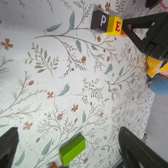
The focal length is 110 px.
**I'm wondering whether the green block at (73,149) is less wide than 0.02m. Return a boolean.**
False

**Quick check: how far is the green block at (73,149) from the doll at (161,77), in m? Leave out the unit.**
0.401

**Who's closer to the camera, the doll at (161,77) or the green block at (73,149)?**
green block

